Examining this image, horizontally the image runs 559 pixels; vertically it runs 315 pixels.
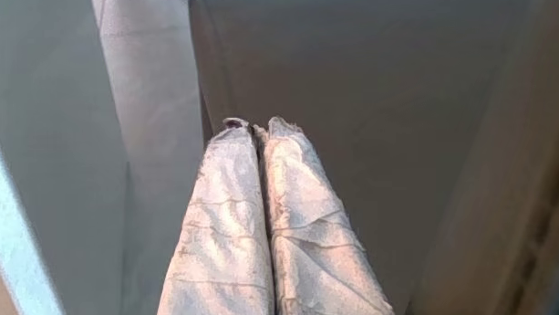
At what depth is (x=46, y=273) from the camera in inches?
21.91

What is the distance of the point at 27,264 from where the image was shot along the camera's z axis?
0.541 m

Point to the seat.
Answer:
(349, 50)

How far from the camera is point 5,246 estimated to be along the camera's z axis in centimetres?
52.3

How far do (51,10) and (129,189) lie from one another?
553 millimetres

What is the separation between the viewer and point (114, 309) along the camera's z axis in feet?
2.930

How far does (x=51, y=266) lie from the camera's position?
0.571 metres

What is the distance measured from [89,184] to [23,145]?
29.6 cm

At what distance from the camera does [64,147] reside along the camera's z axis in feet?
2.262

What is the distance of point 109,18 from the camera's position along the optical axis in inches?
71.51

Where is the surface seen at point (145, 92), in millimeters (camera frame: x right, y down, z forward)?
(-337, -163, 1481)

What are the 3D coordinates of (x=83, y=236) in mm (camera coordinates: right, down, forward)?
(-250, 100, 736)

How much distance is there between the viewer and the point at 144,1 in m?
1.928
